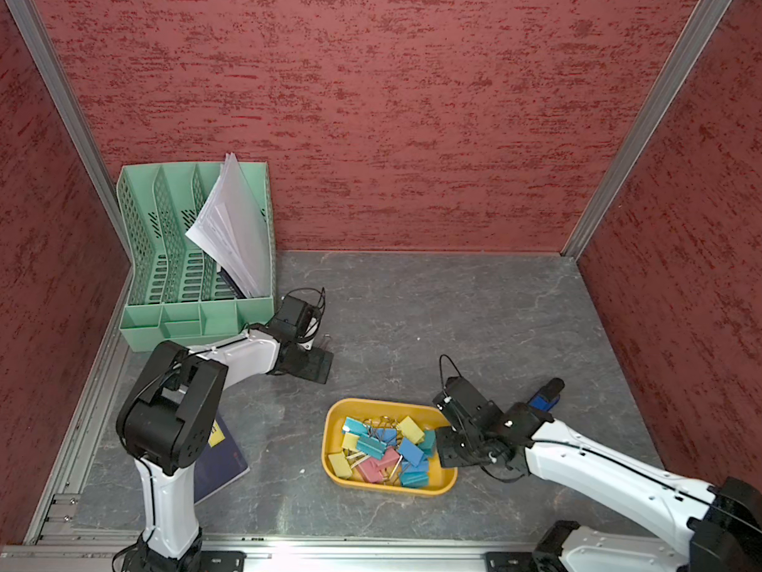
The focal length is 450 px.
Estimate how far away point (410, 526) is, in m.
0.810
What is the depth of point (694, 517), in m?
0.435
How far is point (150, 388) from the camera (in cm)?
53.3
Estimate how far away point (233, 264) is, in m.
0.976
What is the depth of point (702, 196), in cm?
83.1
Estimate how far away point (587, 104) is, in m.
0.946
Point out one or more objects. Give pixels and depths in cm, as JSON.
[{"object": "white paper stack", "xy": [233, 228], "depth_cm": 96.1}]
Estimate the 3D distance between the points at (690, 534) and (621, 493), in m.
0.064
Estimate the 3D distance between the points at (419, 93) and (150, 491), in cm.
84.5
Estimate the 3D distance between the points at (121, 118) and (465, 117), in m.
0.734
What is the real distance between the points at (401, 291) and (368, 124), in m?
0.411
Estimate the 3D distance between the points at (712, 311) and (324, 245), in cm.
84.4
